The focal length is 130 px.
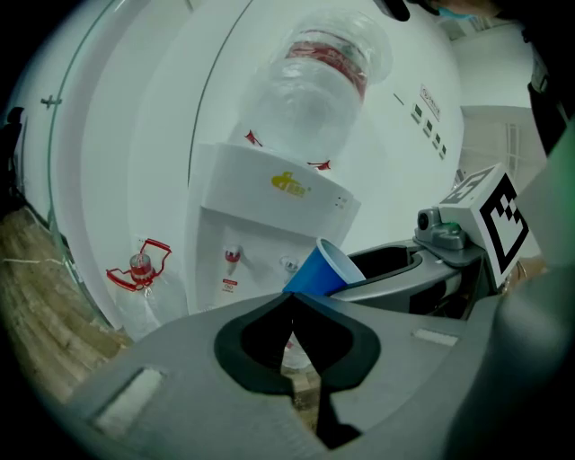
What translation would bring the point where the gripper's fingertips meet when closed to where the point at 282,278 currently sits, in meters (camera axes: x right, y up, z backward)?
(-0.024, -0.065, -0.204)

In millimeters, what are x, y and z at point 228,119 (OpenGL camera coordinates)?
(-186, 333, -329)

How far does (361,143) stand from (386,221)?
0.419 metres

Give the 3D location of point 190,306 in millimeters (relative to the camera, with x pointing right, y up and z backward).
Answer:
(-249, -197, -268)

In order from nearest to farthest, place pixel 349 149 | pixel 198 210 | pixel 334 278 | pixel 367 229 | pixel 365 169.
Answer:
pixel 334 278 < pixel 198 210 < pixel 349 149 < pixel 365 169 < pixel 367 229

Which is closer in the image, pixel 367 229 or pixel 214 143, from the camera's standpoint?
pixel 214 143

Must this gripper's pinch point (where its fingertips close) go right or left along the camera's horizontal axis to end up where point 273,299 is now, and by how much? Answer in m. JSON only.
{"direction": "left", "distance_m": 0.019}

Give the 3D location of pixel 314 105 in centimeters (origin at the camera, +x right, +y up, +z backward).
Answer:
(4.4, 21.6, -18.7)

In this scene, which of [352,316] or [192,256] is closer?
[352,316]

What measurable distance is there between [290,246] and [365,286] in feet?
0.656

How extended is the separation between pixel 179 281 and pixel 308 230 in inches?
18.47

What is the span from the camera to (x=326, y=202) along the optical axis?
0.220 metres

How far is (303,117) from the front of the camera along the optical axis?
201 mm

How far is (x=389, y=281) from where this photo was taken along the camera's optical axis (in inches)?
3.10

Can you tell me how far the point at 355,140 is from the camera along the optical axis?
1.435 feet

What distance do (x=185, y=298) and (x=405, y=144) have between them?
3.699ft

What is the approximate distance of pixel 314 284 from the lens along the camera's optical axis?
0.353 feet

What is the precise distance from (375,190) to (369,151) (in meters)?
0.171

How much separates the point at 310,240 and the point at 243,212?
0.138 m

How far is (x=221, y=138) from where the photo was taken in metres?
0.348

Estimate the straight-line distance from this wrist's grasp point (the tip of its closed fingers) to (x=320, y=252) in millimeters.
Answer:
38

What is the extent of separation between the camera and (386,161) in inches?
19.51

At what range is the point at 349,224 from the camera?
9.86 inches

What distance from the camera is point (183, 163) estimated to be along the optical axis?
0.350 metres

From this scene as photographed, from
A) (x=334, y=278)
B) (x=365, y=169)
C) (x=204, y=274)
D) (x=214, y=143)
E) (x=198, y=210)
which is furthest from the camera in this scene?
(x=365, y=169)

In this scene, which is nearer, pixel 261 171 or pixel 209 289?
pixel 261 171

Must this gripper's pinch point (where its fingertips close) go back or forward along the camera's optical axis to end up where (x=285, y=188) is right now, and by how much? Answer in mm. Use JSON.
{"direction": "forward", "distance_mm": 87}
